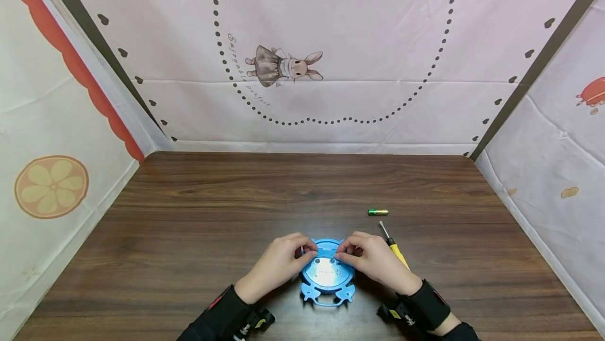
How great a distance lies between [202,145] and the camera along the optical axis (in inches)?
27.29

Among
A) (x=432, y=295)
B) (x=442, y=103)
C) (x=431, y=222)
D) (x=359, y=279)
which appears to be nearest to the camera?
(x=432, y=295)

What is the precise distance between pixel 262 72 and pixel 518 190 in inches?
26.95

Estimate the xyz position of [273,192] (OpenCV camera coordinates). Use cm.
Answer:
(-10.6, 6.3, 60.3)

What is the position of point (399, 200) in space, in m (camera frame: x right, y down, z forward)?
(0.221, 0.085, 0.596)

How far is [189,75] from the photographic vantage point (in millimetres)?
525

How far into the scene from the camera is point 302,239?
41.9 centimetres

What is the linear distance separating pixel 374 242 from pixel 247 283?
224mm

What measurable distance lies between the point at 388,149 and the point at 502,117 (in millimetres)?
312

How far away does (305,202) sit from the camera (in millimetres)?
582

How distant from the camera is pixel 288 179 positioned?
0.64 meters

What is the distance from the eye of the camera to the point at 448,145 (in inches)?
28.01

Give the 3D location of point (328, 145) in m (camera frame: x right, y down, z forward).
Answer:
(0.042, -0.086, 0.701)

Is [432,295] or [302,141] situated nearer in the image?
[432,295]

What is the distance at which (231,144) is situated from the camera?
692 mm

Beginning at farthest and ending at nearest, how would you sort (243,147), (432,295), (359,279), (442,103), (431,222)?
1. (243,147)
2. (442,103)
3. (431,222)
4. (359,279)
5. (432,295)

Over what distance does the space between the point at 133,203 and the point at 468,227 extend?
82.1 centimetres

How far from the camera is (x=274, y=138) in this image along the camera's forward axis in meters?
0.67

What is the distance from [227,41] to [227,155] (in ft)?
1.19

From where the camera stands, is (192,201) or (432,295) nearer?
(432,295)

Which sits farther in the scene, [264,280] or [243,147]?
[243,147]

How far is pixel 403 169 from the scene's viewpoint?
673 mm

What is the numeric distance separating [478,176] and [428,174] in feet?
0.46
